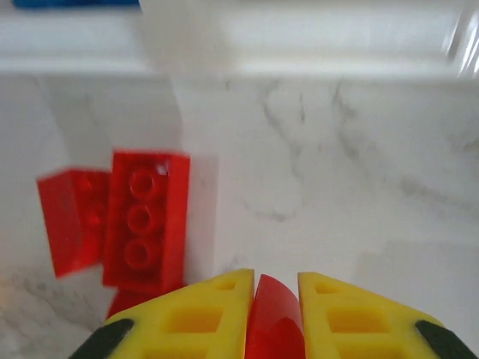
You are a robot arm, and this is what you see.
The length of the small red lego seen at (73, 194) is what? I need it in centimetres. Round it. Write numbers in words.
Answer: five centimetres
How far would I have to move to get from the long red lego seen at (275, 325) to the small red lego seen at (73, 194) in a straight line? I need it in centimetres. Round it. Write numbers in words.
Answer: twelve centimetres
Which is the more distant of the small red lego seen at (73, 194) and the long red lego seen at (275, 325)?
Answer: the small red lego
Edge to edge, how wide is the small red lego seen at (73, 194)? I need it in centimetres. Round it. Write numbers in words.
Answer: three centimetres
